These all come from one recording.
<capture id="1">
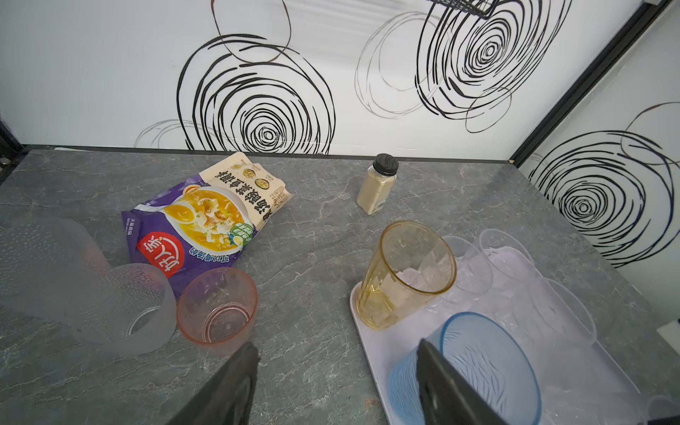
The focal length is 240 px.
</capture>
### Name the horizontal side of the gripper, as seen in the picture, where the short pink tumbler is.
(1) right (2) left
(2) left

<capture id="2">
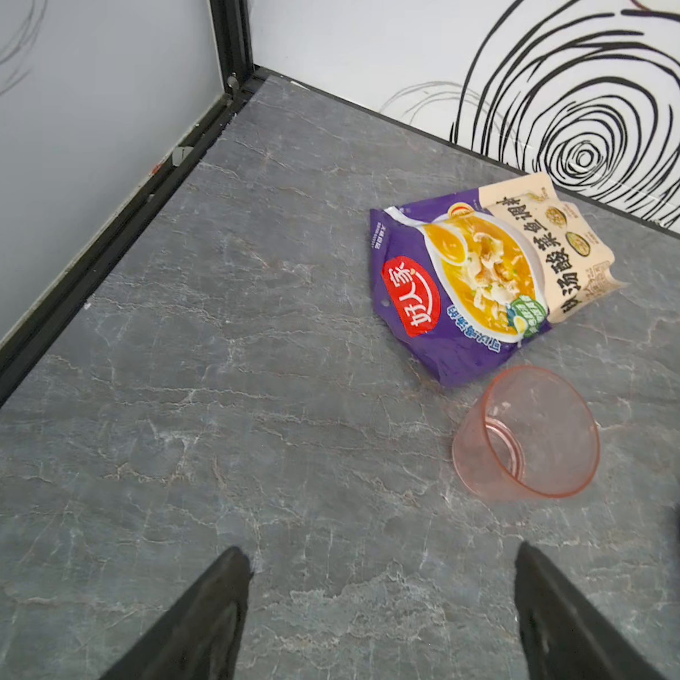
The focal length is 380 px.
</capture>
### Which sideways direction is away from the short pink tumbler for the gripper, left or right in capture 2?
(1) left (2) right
(1) left

